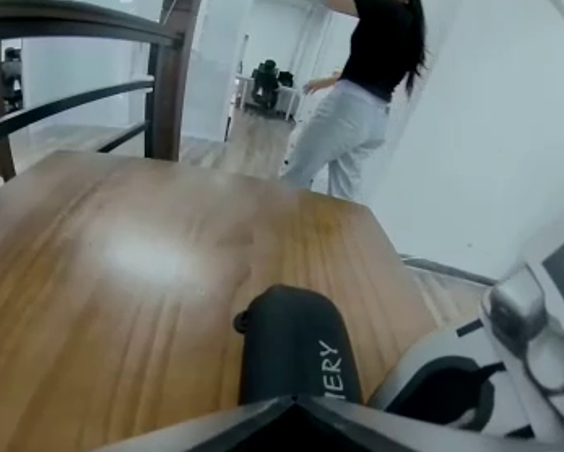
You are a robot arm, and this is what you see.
**Question:** Camera-to-point 449,129 range? A rough figure will do.
**Answer:** 1.39 m

**Question:** What's the camera's distance to point 491,153? A rough figure will do.
**Answer:** 1.44 m

**Question:** Please report the distance between the lens and point 148,161. A rough figure will do.
**Answer:** 0.38 m

**Question:** Point 264,373 is how far from point 449,129? A rough figure will do.
**Answer:** 1.82 m

**Question:** please estimate depth for point 358,308
A rough figure will do.
**Answer:** 0.22 m

**Question:** Does point 108,145 fall at a range of less than 0.29 m from the camera? Yes or no?
**Answer:** no

**Question:** Tell which is farther away: point 324,256 or point 264,373.
**Answer:** point 324,256

**Question:** how far away is point 148,161 from point 491,153
A rough figure will do.
**Answer:** 2.04 m

